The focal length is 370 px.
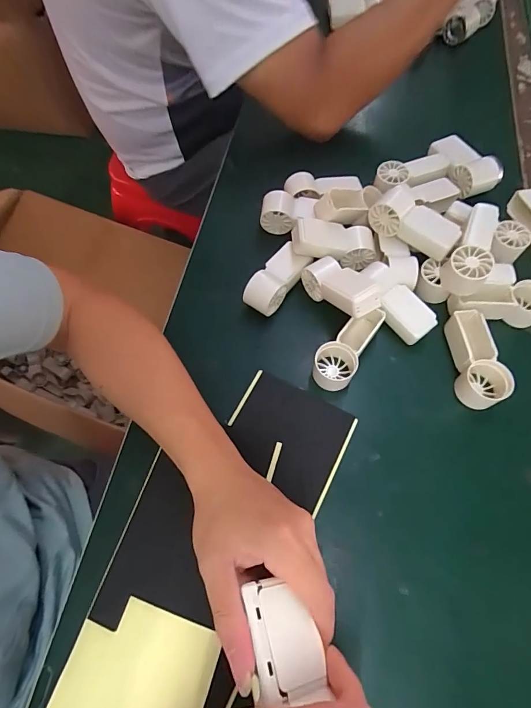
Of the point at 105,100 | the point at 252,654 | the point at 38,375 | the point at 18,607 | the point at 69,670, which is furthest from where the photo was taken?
the point at 38,375

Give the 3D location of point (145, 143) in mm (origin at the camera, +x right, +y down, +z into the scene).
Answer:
(-204, -358, 629)

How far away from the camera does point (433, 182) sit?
0.45 meters

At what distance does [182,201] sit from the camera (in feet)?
2.45

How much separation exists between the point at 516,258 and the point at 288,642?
17.27 inches

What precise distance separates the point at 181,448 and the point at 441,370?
0.27 metres

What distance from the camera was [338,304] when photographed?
1.206 ft

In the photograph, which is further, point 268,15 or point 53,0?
point 53,0

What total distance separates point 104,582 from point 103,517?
0.06 meters

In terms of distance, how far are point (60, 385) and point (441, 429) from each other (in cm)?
98.8

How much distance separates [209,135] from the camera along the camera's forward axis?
65.6cm

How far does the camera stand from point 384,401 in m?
0.36

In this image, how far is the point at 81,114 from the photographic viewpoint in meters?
1.23

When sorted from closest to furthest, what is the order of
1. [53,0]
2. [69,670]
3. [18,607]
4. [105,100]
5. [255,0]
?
[69,670]
[18,607]
[255,0]
[53,0]
[105,100]

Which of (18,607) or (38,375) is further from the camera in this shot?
(38,375)

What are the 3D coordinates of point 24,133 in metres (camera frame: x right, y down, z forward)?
(-0.988, -0.903, 1.517)

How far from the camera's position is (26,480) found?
1.349ft

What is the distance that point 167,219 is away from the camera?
0.86m

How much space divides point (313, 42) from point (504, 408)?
468mm

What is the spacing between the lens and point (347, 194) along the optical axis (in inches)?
15.80

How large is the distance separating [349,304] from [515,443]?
0.657 ft

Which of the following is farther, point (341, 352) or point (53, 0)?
point (53, 0)

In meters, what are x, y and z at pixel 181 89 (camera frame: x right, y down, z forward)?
(-0.130, -0.408, 0.572)
